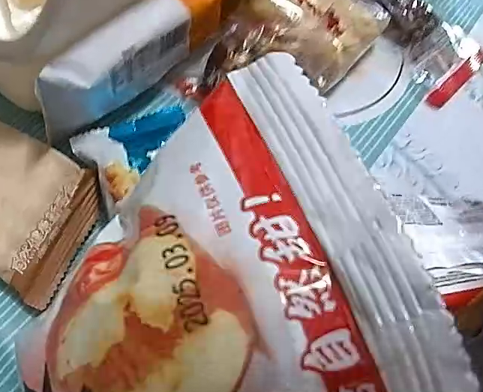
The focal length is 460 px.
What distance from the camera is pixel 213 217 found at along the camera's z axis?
73 millimetres

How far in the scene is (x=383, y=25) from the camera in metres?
0.260

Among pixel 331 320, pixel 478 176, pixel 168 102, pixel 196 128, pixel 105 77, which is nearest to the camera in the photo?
pixel 331 320

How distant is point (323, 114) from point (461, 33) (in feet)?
1.032

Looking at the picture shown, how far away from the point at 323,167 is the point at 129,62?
138 millimetres

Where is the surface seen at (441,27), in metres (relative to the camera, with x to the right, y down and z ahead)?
(0.154, -0.134, 0.311)

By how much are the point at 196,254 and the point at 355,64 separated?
0.751 feet

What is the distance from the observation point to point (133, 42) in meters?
0.183

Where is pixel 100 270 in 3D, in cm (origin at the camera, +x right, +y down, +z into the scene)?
(-2.6, 1.4, 8.2)

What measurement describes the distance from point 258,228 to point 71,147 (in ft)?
0.498

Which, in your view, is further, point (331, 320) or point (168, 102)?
point (168, 102)

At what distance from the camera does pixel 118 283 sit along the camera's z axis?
77mm

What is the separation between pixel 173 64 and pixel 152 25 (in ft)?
0.094

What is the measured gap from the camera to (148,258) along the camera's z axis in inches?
2.97

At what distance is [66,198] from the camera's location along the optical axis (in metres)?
0.184

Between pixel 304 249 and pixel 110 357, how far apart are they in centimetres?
3.6

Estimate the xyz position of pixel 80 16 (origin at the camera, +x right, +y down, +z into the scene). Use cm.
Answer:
(-5.5, -7.2, 16.0)

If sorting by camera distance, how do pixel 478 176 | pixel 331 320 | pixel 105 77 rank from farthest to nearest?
pixel 478 176 > pixel 105 77 > pixel 331 320

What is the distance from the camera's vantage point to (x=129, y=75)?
0.627 feet

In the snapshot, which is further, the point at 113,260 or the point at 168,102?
the point at 168,102

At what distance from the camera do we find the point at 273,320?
0.062 m

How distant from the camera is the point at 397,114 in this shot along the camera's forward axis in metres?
0.258

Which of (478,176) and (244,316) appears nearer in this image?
(244,316)
